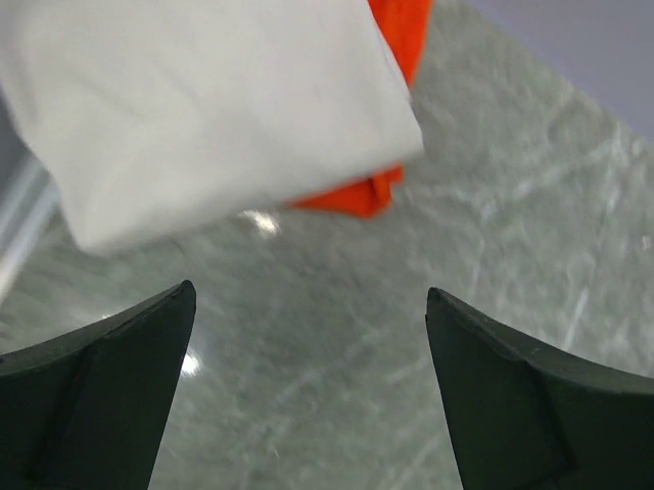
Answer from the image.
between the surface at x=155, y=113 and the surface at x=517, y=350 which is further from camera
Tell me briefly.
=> the surface at x=155, y=113
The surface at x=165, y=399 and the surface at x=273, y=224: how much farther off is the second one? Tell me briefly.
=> Looks like 8 in.
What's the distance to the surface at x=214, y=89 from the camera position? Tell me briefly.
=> Around 10 in.
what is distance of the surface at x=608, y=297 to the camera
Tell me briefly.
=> About 16 in.
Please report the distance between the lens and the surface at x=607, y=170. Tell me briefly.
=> Depth: 16 in.
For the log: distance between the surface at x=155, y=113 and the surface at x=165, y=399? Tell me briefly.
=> Approximately 8 in.
